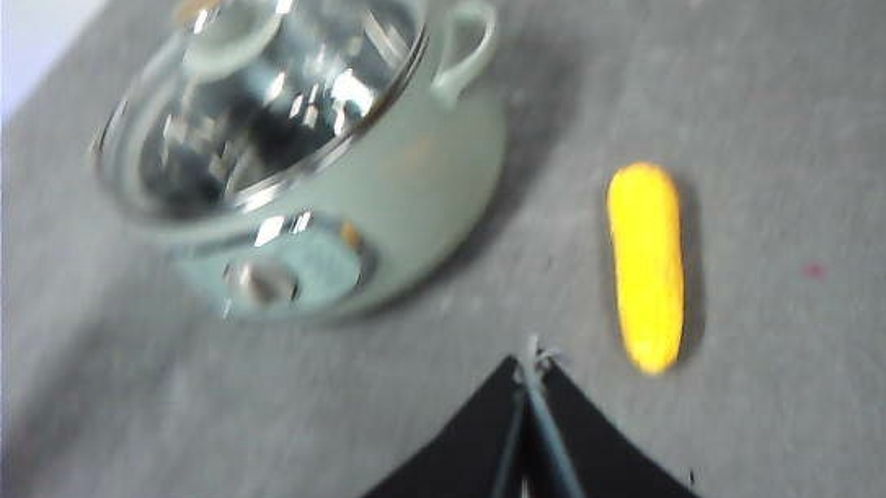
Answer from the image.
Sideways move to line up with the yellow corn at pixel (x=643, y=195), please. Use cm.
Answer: 6.4 cm to the right
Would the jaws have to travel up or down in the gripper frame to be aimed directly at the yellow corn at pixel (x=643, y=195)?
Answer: down
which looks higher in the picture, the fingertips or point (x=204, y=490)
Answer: the fingertips
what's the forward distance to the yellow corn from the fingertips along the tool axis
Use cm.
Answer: roughly 29.0 cm
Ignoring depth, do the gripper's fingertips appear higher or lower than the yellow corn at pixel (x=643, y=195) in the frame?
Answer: lower
